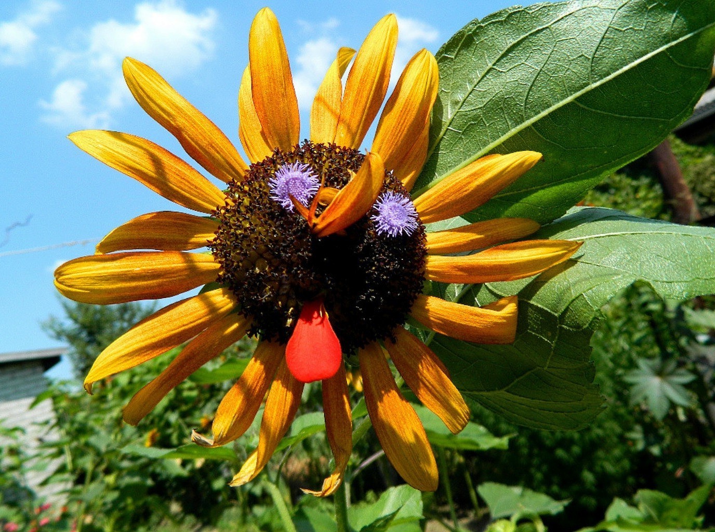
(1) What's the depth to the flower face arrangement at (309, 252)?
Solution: Approximately 24.8 centimeters.
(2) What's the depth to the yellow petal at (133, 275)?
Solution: Approximately 25.0 centimeters.
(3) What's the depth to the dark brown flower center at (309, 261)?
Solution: Approximately 24.8 centimeters.
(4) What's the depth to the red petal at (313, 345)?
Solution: Approximately 23.1 centimeters.
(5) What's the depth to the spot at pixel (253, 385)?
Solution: Approximately 25.7 centimeters.
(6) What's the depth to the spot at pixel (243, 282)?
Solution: Approximately 25.5 centimeters.
